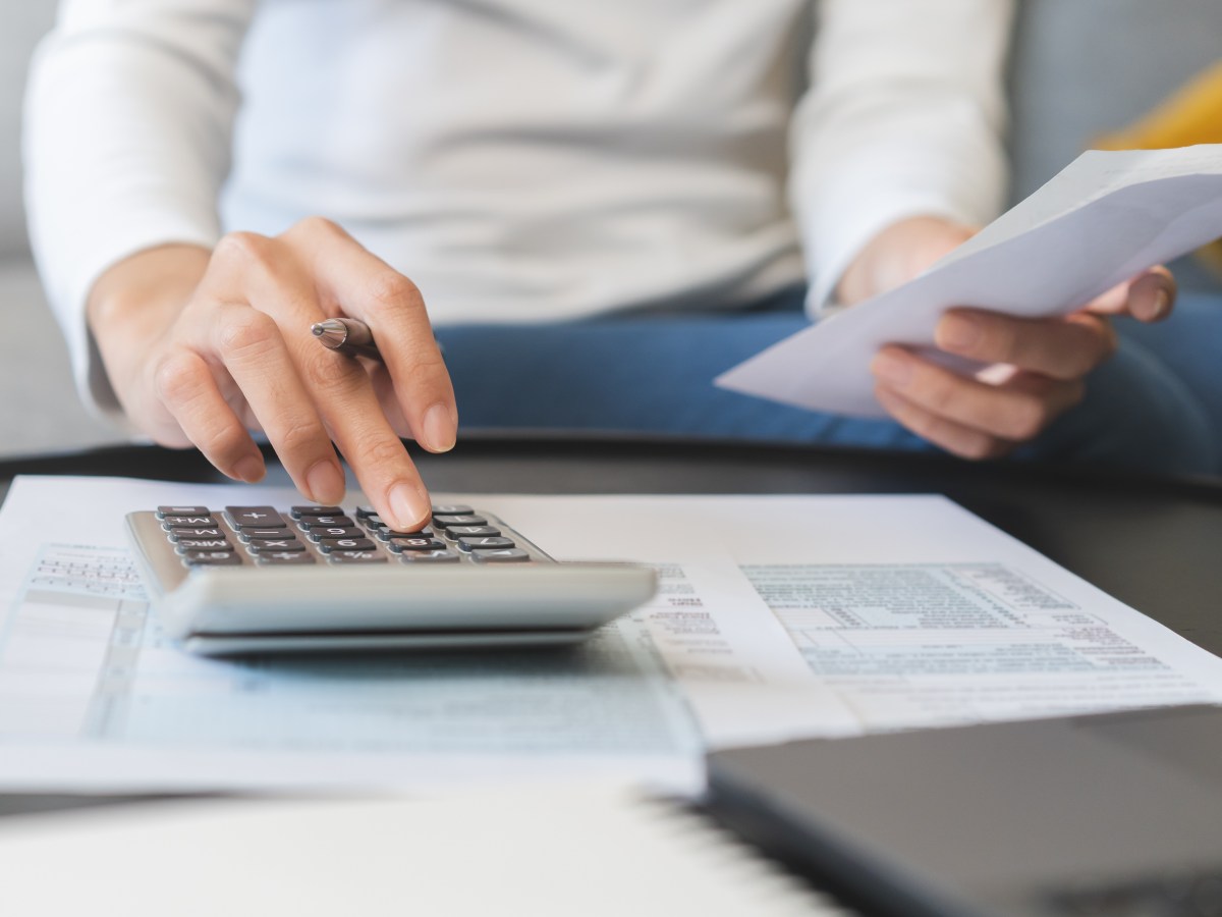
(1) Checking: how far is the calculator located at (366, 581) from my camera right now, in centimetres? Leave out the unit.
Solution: 42.4
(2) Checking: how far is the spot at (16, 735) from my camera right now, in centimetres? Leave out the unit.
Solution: 40.6
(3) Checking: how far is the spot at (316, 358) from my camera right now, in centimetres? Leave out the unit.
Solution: 54.5
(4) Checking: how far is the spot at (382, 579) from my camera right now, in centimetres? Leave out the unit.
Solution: 42.5
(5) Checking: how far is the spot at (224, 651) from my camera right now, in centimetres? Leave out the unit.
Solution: 44.1
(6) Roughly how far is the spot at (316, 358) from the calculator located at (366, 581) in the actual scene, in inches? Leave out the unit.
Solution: 5.5
